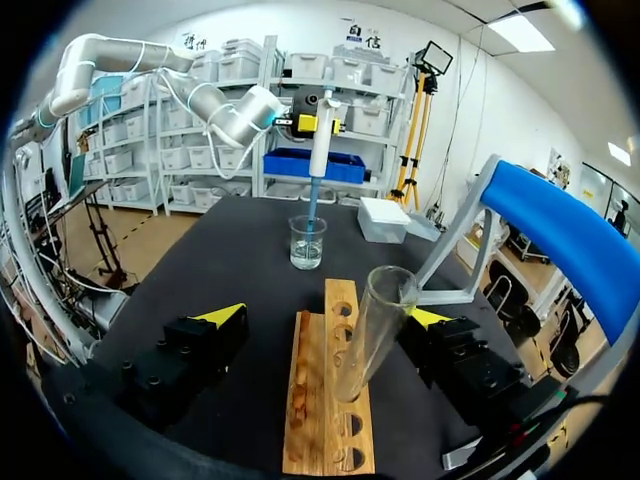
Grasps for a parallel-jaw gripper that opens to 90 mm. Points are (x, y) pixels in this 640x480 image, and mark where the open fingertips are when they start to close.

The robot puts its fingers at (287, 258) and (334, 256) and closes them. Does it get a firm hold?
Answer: No

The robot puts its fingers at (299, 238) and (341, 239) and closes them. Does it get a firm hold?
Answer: No

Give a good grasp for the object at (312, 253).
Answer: [[285, 240], [327, 249]]

